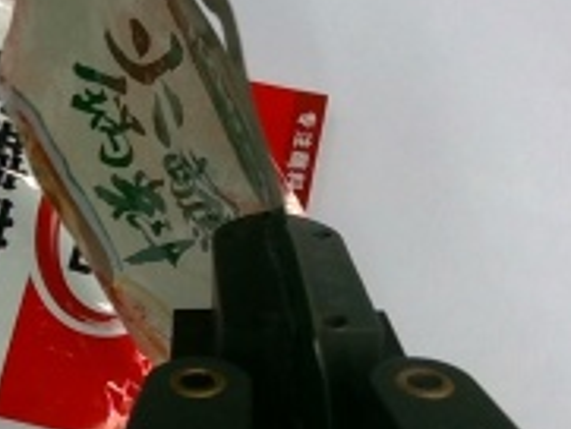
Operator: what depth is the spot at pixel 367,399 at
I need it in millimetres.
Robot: Roughly 71 millimetres.
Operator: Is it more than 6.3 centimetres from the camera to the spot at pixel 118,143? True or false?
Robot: true
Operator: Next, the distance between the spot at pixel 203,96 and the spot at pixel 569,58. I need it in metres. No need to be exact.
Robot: approx 0.34 metres
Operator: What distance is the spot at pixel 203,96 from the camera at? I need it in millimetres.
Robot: Depth: 105 millimetres.
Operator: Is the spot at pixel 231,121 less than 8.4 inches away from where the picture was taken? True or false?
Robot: true
